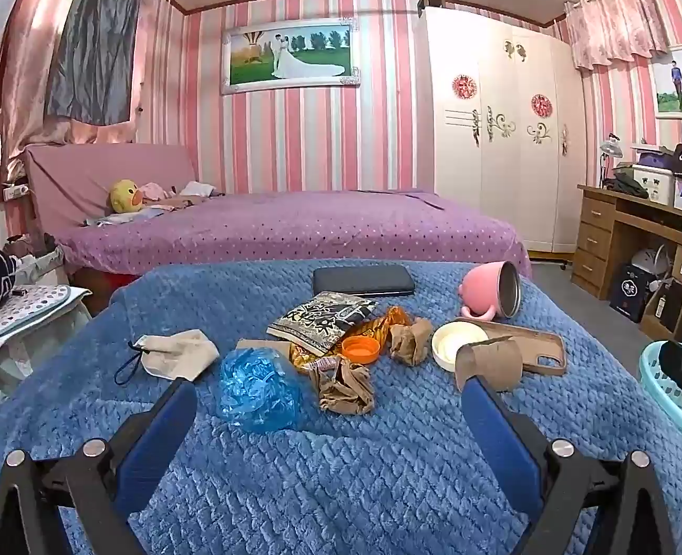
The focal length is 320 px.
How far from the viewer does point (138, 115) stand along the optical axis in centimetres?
187.1

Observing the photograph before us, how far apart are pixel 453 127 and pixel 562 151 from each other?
1.081 meters

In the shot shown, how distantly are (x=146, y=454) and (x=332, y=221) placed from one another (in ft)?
3.807

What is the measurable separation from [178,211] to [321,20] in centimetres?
230.8

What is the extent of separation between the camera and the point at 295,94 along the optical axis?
2.674m

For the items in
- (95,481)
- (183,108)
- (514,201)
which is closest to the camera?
(95,481)

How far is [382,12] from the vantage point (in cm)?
236.3

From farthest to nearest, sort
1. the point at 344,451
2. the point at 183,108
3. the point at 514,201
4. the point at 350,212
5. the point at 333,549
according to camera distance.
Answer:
the point at 183,108
the point at 514,201
the point at 350,212
the point at 344,451
the point at 333,549

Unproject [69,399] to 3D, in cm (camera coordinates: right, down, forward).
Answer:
(-26.0, 11.5, 21.4)

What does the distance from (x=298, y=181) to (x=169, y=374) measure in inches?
112.74

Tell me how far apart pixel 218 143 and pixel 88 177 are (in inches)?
62.48

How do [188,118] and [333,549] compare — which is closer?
[333,549]

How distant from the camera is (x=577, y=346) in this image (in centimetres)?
31.9

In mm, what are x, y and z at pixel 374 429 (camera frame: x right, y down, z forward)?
(27, 118, 233)

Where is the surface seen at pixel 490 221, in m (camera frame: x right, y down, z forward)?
(0.605, -0.228, 1.206)

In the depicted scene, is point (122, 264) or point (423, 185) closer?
point (122, 264)

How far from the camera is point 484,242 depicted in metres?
1.095

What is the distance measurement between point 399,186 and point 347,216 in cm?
187.4

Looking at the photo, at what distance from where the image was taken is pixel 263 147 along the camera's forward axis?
111.90 inches

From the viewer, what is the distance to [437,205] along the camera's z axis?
160.1 cm

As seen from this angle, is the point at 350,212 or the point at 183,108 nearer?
the point at 350,212

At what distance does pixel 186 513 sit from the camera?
14.8cm

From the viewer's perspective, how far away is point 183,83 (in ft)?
8.431
